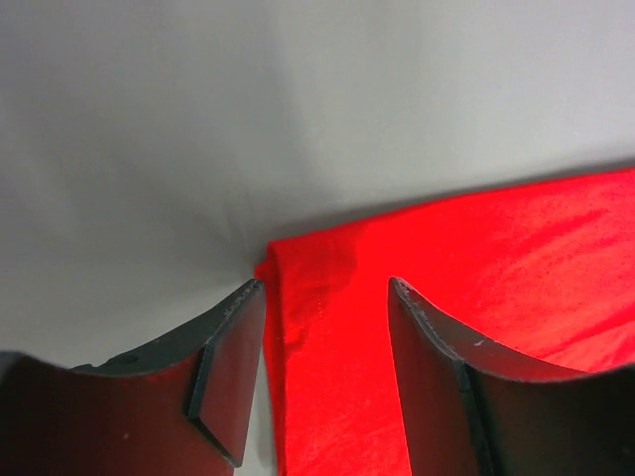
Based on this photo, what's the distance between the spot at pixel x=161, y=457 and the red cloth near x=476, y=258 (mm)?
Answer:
181
